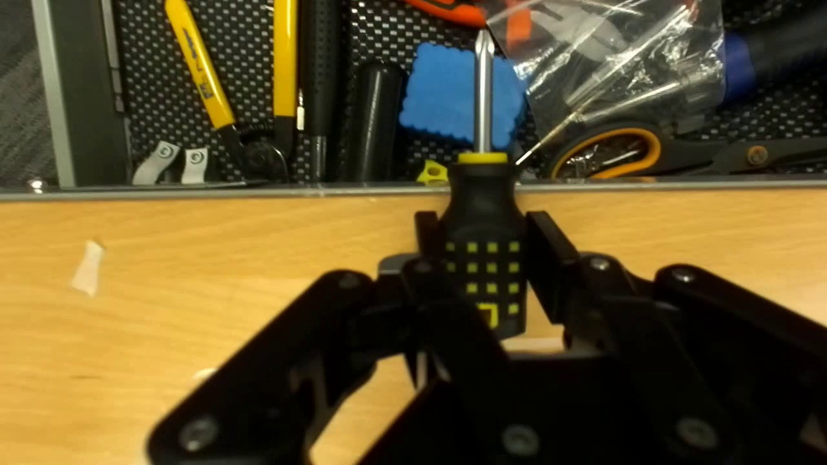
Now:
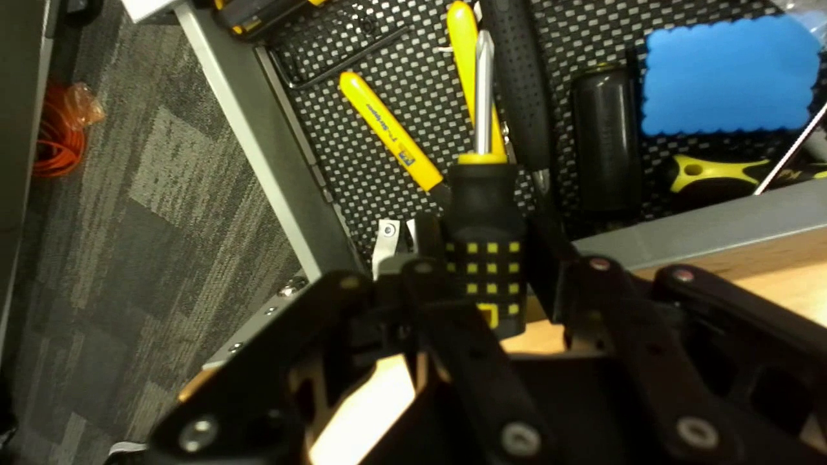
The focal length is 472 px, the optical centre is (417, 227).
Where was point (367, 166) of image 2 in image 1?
[169, 91]
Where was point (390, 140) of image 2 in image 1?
[196, 70]
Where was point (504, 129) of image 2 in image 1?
[300, 94]
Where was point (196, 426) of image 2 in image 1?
on the gripper
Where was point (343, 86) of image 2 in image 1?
[169, 7]
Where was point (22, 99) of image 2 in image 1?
out of view
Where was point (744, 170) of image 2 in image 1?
hidden
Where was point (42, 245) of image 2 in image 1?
out of view
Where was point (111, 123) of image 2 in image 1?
out of view
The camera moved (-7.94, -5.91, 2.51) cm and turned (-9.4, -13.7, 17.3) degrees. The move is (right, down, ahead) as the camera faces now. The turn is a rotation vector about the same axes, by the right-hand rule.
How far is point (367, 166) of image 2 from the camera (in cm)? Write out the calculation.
Match in image 1: (169, 91)
Lens distortion: small
Without the rotation = (169, 91) rotated by (9.4, 13.7, -17.3) degrees = (252, 83)
Disparity in x = 252 - 367 = -115 px
Pixels from centre = 252 - 417 = -165 px
Depth = (focal length · move right - pixels from centre · move ahead) / disparity = (472 · (-7.94) - (-165) · 2.51) / (-115) = (-3747.68 - (-414.15)) / (-115) = -3333.53 / (-115) = 29.0 cm
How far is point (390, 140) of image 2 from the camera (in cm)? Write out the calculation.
Match in image 1: (196, 70)
Lens distortion: small
Without the rotation = (196, 70) rotated by (9.4, 13.7, -17.3) degrees = (267, 54)
Disparity in x = 267 - 390 = -123 px
Pixels from centre = 267 - 417 = -150 px
Depth = (focal length · move right - pixels from centre · move ahead) / disparity = (472 · (-7.94) - (-150) · 2.51) / (-123) = (-3747.68 - (-376.5)) / (-123) = -3371.18 / (-123) = 27.4 cm
